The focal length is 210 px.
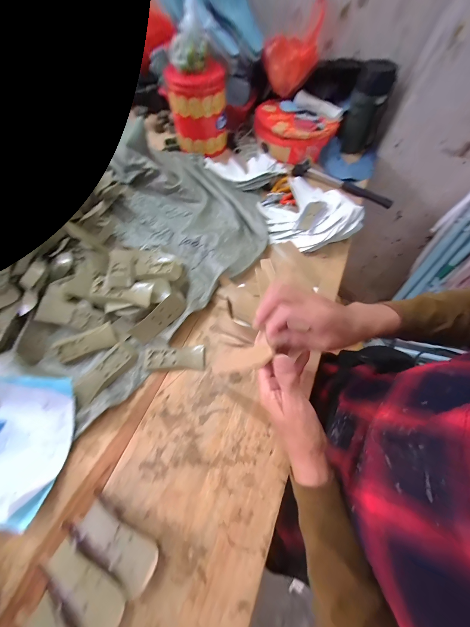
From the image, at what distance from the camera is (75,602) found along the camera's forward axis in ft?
0.80

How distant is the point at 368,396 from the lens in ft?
1.02

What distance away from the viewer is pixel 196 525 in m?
0.28

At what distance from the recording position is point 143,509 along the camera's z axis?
11.39 inches

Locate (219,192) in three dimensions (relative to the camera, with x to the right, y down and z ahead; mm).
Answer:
(-38, -300, 525)

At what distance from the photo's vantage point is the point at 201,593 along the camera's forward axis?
0.842 feet

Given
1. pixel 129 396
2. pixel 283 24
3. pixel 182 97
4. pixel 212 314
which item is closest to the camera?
pixel 129 396

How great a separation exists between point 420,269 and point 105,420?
104.4 centimetres

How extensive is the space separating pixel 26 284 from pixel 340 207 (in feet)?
2.12

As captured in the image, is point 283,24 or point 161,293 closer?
point 161,293

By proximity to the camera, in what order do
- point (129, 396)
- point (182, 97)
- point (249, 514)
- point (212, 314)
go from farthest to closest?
point (182, 97) > point (212, 314) > point (129, 396) > point (249, 514)

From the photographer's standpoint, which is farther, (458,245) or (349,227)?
(458,245)

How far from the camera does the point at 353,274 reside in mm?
1055

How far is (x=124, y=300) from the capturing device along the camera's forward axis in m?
0.36

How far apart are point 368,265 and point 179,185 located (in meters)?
0.89

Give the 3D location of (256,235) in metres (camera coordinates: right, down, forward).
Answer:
(0.049, -0.177, 0.485)

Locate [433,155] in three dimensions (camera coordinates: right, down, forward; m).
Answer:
(0.540, -0.428, 0.576)

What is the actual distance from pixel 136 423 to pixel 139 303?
20.0 centimetres

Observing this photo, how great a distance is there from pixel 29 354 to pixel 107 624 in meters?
0.36

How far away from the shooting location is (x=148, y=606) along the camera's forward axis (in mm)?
251

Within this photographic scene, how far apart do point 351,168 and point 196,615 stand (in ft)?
3.02

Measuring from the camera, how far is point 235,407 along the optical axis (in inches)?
13.58

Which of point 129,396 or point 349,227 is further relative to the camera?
point 349,227
